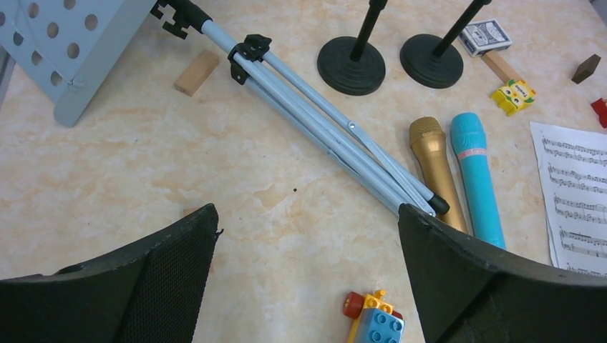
Of pixel column 444, row 103 and pixel column 454, row 258, which is a longer way from the camera? Answer in a sentence.
=> I think pixel column 444, row 103.
nearer the camera? pixel column 113, row 208 or pixel column 410, row 135
Answer in a sentence.
=> The closer one is pixel column 113, row 208.
For this image, determine the depth of pixel column 142, row 142. Tell me briefly.
=> Depth: 39.3 cm.
Find the distance between pixel column 439, row 257 and the camera. Tell me briefly.
=> Roughly 10.3 cm.
Straight-line distance, pixel column 439, row 257 to pixel column 507, row 214? Tell me briefly.
=> approx 41.5 cm
How far is pixel column 507, row 214 from me, looking through this camera? Tell me briefly.
=> 43.8 cm.
Pixel column 142, row 142 from pixel column 454, row 258, distance? Tell me briefly.
=> approx 40.1 cm
